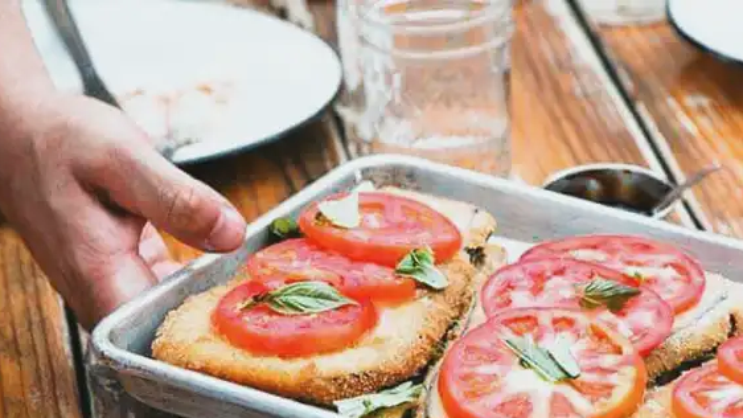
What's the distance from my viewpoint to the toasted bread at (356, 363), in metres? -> 0.869 metres
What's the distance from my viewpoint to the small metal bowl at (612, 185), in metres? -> 1.066 metres
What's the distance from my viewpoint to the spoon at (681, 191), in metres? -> 1.061 metres
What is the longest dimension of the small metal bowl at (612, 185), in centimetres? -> 5.8 centimetres
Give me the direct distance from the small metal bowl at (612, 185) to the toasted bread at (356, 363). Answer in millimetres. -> 240 millimetres
